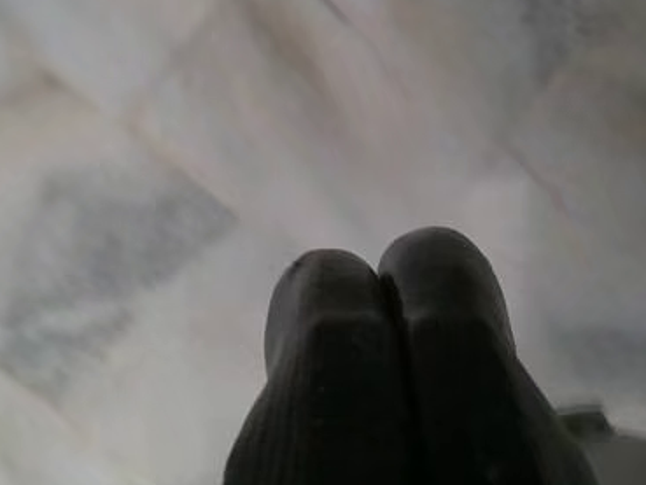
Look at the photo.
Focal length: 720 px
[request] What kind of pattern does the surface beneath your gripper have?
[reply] Marble-like veins and grey patches
[request] What depth does the camera see the surface at (468, 74) at (cm)? A rough figure will do.
[reply] Close to 63 cm.
[request] How much distance separates the camera from the marble floor at (27, 179) (cm)? A rough figure will do.
[reply] That's 66 cm.
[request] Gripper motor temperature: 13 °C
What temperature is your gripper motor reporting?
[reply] 13 °C
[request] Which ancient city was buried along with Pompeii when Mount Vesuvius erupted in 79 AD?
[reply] Herculaneum was also buried by that eruption.
[request] what is distance of the surface at (189, 274) to the camera
(Unit: cm) A rough figure will do.
[reply] Roughly 64 cm.
[request] Where along the depth axis is the surface at (146, 284), counting from the camera (cm)? A rough figure will do.
[reply] Its depth is about 65 cm.
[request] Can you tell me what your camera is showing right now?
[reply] I see my two dark, rounded gripper fingers held together over a pale, marble-like surface with grey patches and thin lines.
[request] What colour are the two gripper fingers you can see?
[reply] Dark grey to black
